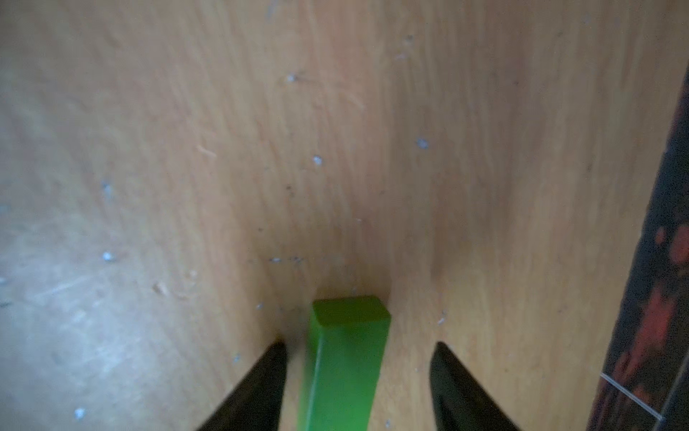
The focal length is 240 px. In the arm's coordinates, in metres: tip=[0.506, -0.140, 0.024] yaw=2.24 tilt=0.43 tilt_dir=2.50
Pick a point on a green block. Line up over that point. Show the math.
Green block: pixel (345, 376)
Spot straight below the gripper: (352, 354)
Offset right in the image: about -0.006 m
Offset up in the image: about -0.001 m
Image right, in the arm's axes = (cos(yaw), sin(yaw)) = (cos(2.24), sin(2.24)) = (-0.620, 0.784)
Image up, in the arm's axes = (-sin(yaw), cos(yaw)) = (-0.784, -0.620)
Move = offset right * image right + offset up * image up = -0.006 * (-0.620, 0.784) + (-0.001) * (-0.784, -0.620) = (0.005, -0.004) m
Target = tip + move = (0.506, -0.140) + (0.005, -0.004) = (0.511, -0.144) m
Distance to move = sqrt(0.005^2 + (-0.004)^2) = 0.006 m
Lined up before moving (within 0.02 m)? 0.006 < 0.02, so yes
